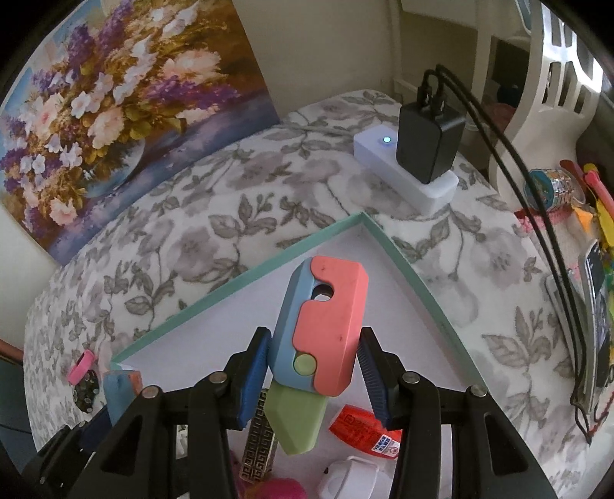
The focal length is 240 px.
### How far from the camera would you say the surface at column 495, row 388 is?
5.0 inches

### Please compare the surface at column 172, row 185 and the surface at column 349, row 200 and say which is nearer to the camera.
The surface at column 349, row 200

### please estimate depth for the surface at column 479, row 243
7.0 inches

